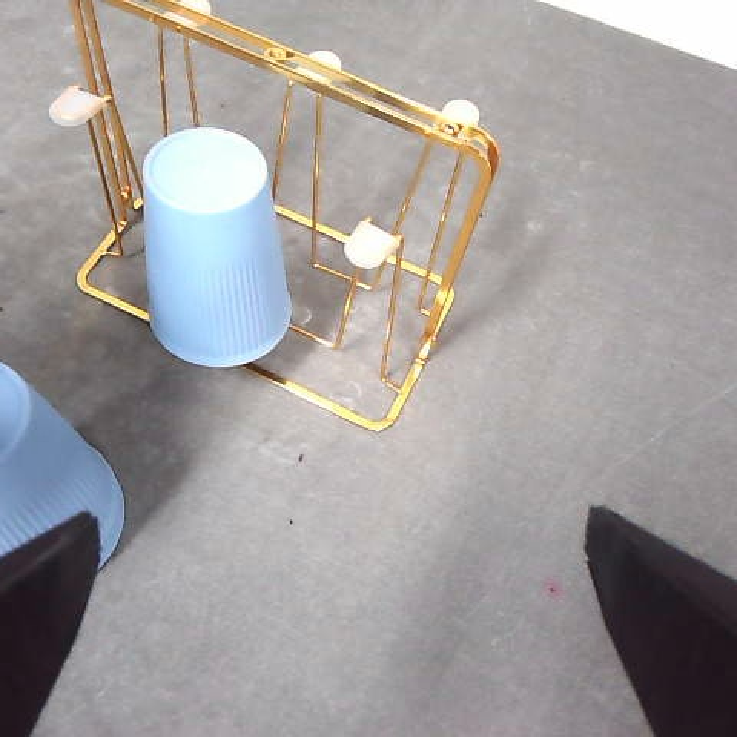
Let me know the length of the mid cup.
12.3 centimeters
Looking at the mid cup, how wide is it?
6.8 centimeters
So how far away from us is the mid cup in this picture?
32.3 centimeters
